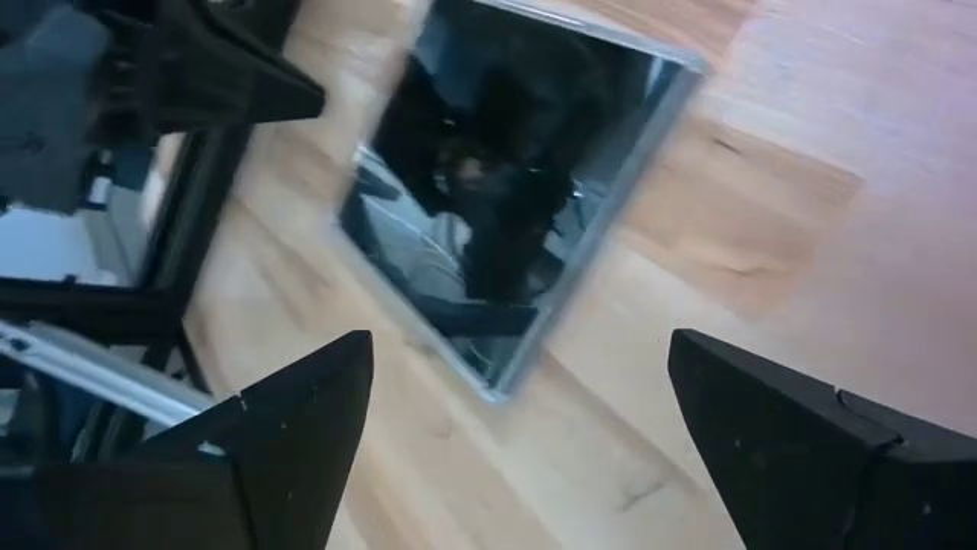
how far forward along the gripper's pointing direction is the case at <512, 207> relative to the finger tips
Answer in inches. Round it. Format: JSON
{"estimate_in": 3}
